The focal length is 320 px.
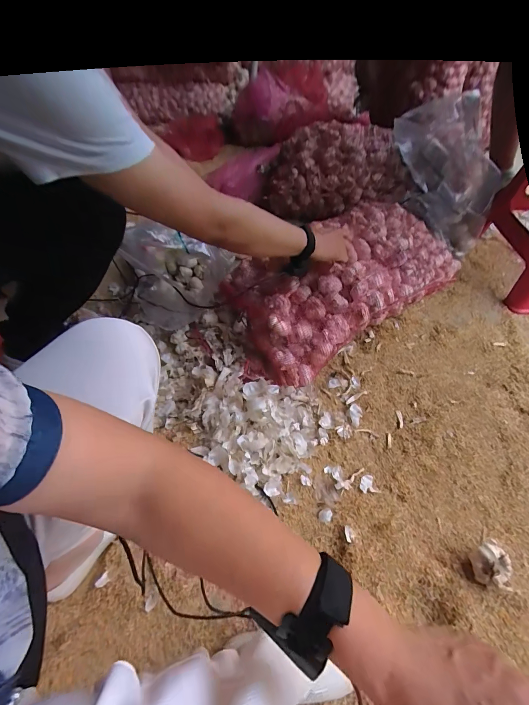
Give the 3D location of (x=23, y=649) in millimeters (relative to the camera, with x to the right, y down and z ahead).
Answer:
(-163, 201, 218)

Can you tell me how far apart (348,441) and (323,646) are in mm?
535

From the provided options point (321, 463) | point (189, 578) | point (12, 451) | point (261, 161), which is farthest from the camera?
point (261, 161)

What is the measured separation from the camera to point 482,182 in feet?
3.814

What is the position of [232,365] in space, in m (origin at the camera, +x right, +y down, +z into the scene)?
(-0.082, 0.033, 0.826)

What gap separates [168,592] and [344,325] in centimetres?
64.9

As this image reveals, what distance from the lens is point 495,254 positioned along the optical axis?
113.3cm

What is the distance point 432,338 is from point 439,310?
0.143 meters

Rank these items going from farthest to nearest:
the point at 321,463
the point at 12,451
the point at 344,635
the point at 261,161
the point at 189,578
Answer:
the point at 261,161 > the point at 321,463 > the point at 189,578 > the point at 344,635 > the point at 12,451

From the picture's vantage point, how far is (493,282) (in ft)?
3.479

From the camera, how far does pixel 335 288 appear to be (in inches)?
31.46

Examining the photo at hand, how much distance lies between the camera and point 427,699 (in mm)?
196

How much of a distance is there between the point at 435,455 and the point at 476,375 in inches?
10.88

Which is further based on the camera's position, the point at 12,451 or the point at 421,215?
the point at 421,215

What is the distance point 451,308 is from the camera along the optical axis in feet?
3.317

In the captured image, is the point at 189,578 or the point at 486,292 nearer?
the point at 189,578

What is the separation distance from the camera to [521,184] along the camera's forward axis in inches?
40.00

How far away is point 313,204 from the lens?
1207mm

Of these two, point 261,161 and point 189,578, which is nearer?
point 189,578

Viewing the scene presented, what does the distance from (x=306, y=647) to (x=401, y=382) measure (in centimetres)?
69.9

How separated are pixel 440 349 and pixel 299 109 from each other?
1.442 metres

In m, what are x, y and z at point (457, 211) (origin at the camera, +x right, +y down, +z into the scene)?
(0.626, -0.459, 1.047)

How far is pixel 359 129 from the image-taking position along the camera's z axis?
1.165 metres
